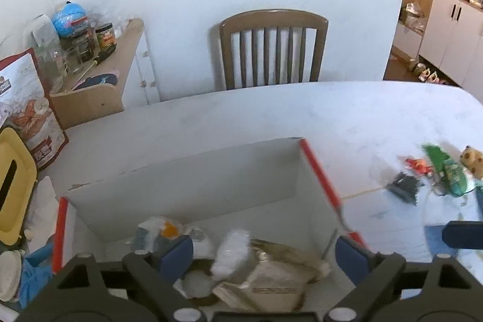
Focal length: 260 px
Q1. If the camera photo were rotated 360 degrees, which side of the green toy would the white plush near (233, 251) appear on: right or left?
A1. left

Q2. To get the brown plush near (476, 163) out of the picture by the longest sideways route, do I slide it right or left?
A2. left

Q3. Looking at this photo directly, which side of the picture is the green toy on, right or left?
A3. right

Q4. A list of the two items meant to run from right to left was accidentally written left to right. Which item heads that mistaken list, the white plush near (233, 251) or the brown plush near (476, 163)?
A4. the white plush

